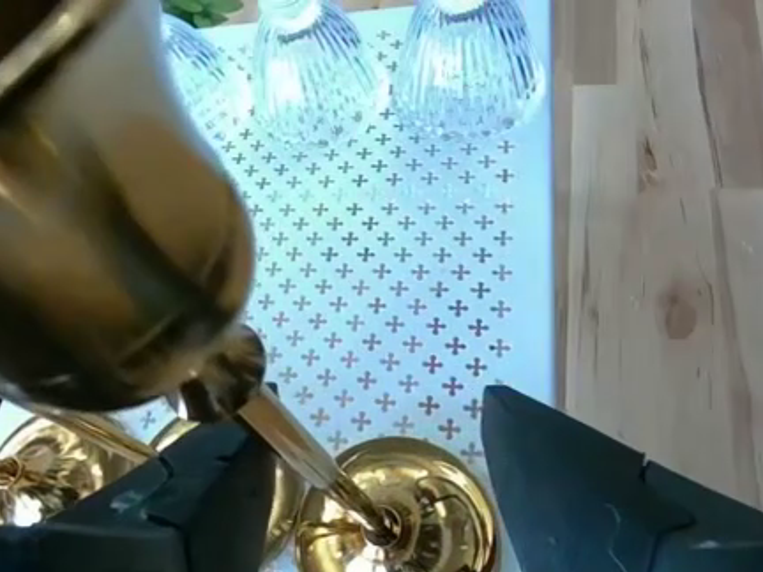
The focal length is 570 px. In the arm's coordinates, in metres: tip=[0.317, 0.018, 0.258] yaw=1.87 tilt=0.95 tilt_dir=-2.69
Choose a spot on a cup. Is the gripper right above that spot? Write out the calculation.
Cup: pixel (11, 210)
Where the gripper would land: (425, 540)
Offset right in the image ≈ -0.019 m
Offset up in the image ≈ -0.013 m, after correcting for the viewing angle (in raw pixels, the point is above the landing spot)
Image right, in the arm's axes = (cos(yaw), sin(yaw)) = (cos(1.87), sin(1.87)) = (-0.295, 0.956)
Image up, in the arm's axes = (-sin(yaw), cos(yaw)) = (-0.956, -0.295)
Move = offset right × image right + offset up × image up = -0.019 × (-0.295, 0.956) + (-0.013) × (-0.956, -0.295) = (0.018, -0.014) m
New position = tip + move = (0.317, 0.018) + (0.018, -0.014) = (0.335, 0.004) m
Distance to move = √(0.018² + (-0.014)²) = 0.023 m
Lined up (within 0.02 m)? 0.023 ≥ 0.02, so no
